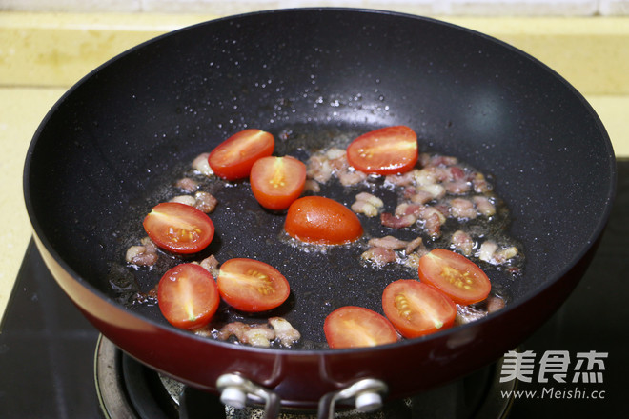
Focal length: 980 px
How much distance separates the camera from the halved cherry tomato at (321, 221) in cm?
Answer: About 48.8 cm
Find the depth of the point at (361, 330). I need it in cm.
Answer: About 43.0 cm
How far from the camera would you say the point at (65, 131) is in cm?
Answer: About 48.6 cm
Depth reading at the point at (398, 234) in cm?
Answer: About 50.2 cm
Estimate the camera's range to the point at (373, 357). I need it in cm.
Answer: About 35.8 cm
